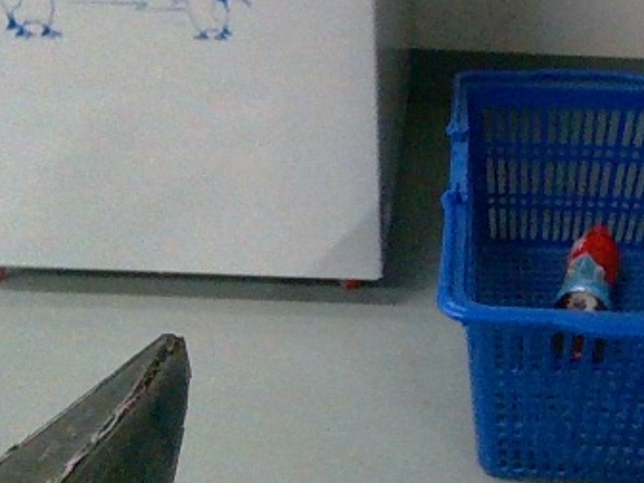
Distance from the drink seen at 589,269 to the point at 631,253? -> about 14 cm
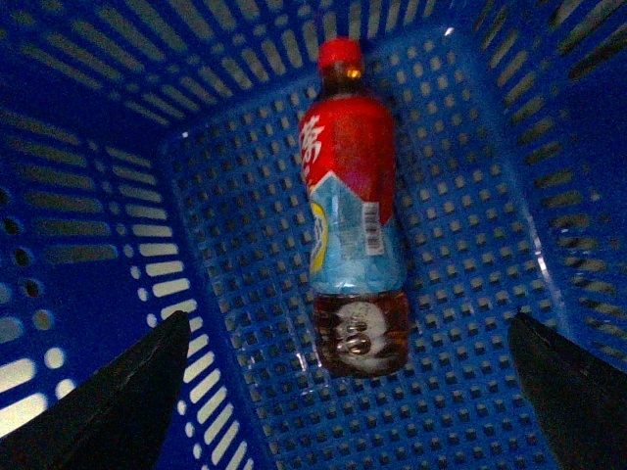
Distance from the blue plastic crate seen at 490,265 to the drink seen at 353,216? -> about 12 cm
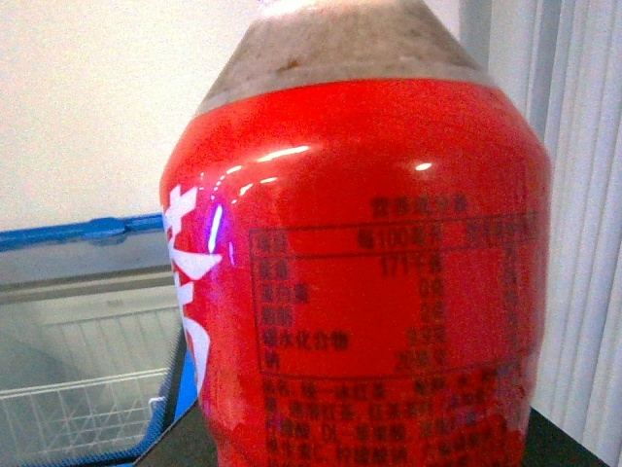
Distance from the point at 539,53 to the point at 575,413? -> about 45 cm
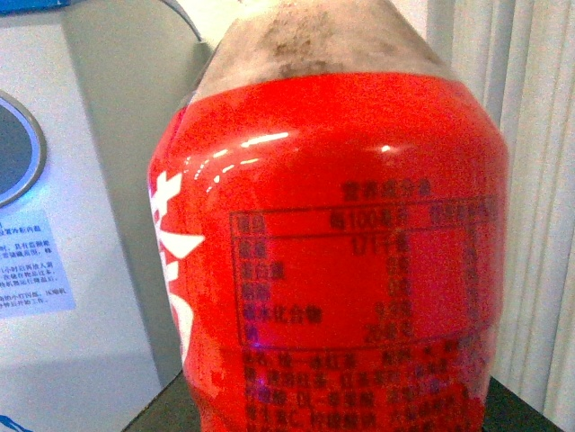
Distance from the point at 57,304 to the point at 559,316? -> about 53 cm
